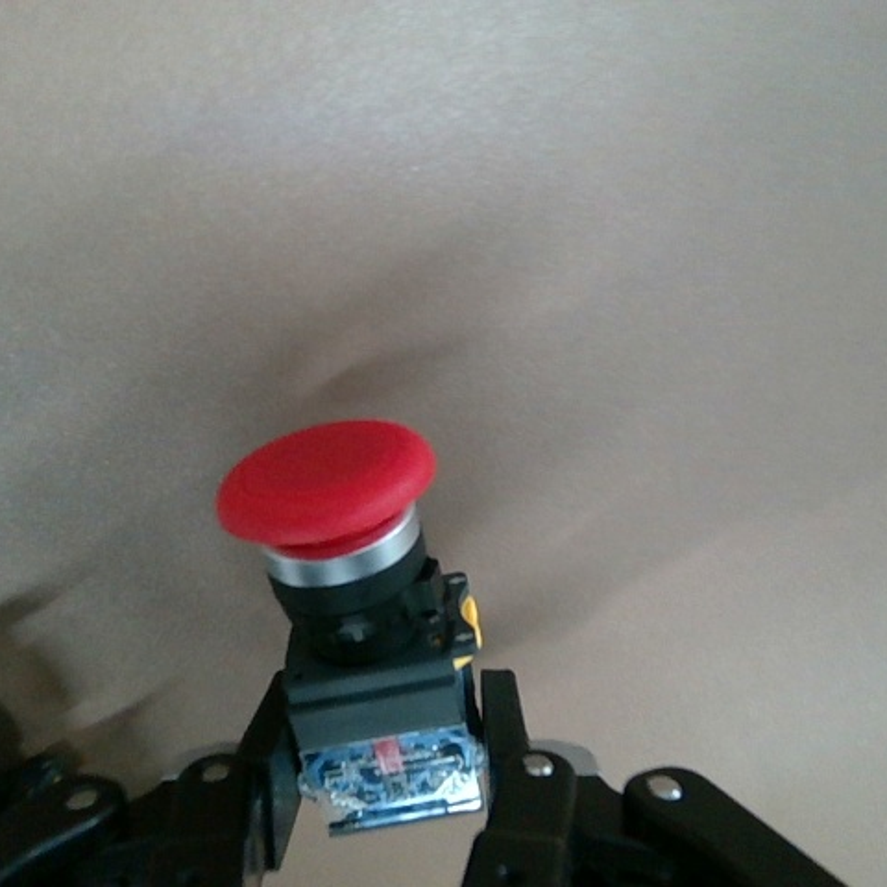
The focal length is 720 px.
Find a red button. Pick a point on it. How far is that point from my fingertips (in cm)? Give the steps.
Where the fingertips would meet: at (393, 706), depth ≈ 16.4 cm
Red button: at (322, 490), depth ≈ 12.4 cm
Ahead = object depth - fingertip depth = 12.4 - 16.4 = -4.0 cm
Right of the fingertips ≈ -1.0 cm
Down from the fingertips ≈ -5.2 cm
Straight-line distance = sqrt(ahead^2 + right^2 + down^2) = sqrt((-4.0)^2 + (-1.0)^2 + (-5.2)^2) = 6.6 cm
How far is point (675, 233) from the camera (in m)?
0.152
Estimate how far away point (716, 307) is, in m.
0.159
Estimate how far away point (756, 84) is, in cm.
14.4
